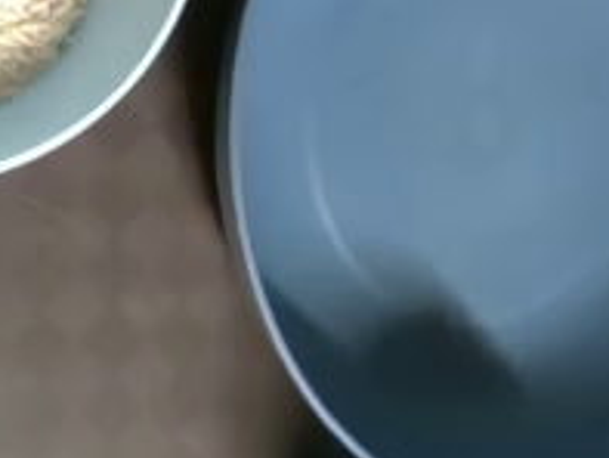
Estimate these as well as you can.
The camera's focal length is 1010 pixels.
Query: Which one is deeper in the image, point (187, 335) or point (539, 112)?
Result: point (539, 112)
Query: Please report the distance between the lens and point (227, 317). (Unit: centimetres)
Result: 26.5
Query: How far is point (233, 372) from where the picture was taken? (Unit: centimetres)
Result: 26.7
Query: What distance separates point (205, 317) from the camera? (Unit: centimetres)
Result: 26.2
